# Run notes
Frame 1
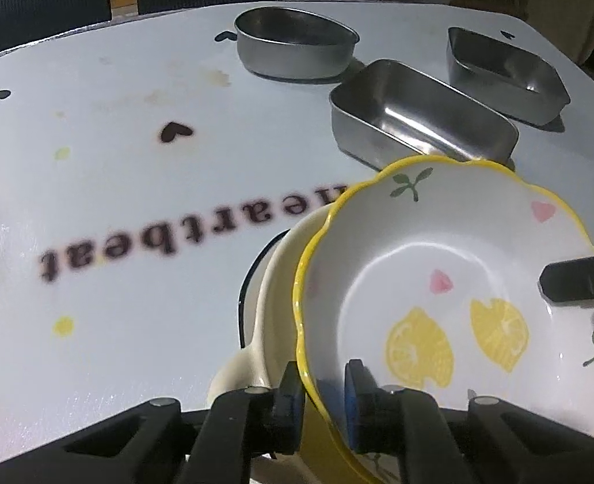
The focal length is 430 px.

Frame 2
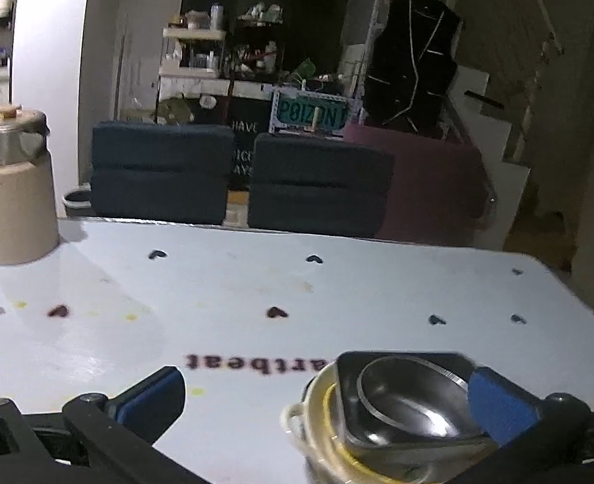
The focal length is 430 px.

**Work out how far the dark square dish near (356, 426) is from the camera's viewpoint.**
Close to 28.2 cm.

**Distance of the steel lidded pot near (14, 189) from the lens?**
51.1 cm.

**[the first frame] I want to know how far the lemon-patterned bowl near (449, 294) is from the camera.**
Looks like 18.3 cm.

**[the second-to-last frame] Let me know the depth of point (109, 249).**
I'd estimate 25.3 cm.

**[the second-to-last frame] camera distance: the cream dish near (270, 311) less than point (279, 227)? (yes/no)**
yes

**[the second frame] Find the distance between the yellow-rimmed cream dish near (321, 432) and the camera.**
Depth: 30.6 cm.

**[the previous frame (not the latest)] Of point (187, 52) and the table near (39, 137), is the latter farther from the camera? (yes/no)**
no

